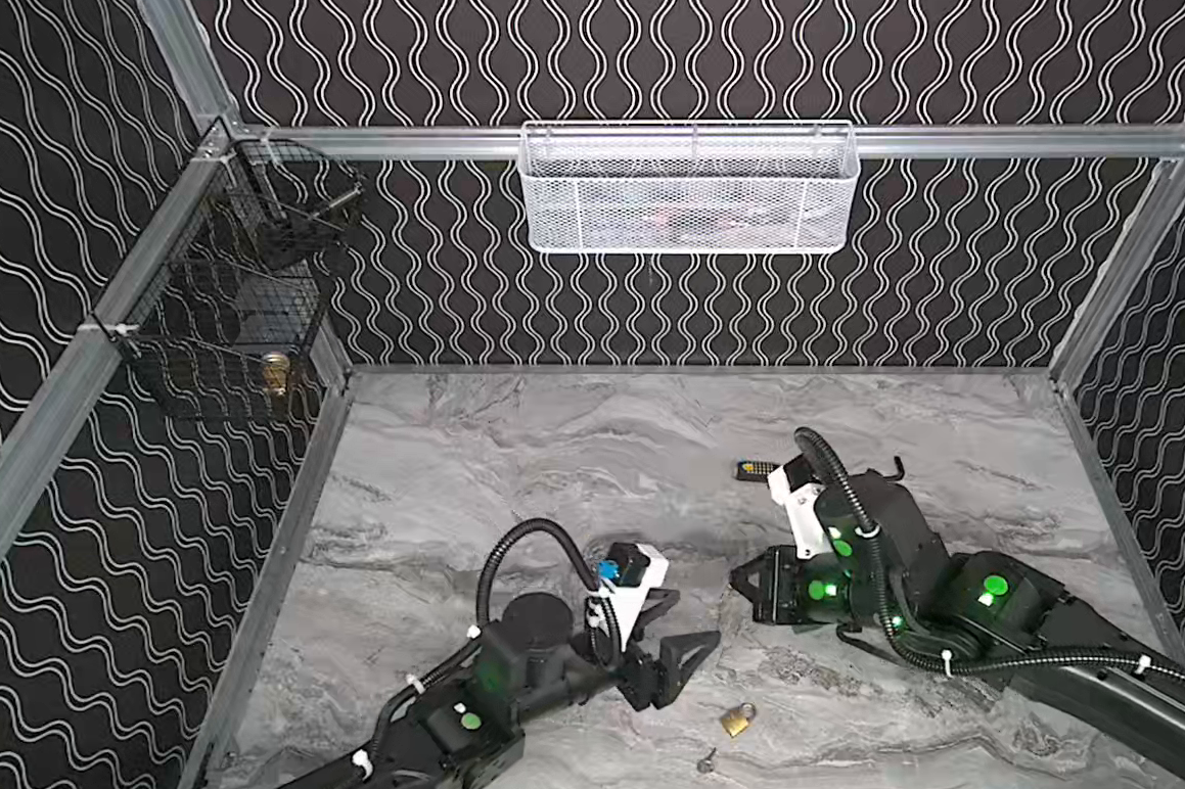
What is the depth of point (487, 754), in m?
0.588
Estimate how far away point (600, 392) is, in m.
1.195
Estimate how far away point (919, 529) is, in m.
0.541
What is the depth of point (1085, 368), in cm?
122.1
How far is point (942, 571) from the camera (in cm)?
55.9
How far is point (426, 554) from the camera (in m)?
1.011
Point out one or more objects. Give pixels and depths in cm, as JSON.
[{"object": "black wire basket", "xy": [226, 302], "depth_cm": 95.4}, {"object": "brass padlock", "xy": [736, 721], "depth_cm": 86.8}, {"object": "brass item in basket", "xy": [275, 362], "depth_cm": 82.8}]
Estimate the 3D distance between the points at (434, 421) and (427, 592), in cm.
29.1
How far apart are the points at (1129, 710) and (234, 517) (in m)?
0.983
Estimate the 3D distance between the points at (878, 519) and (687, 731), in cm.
46.0
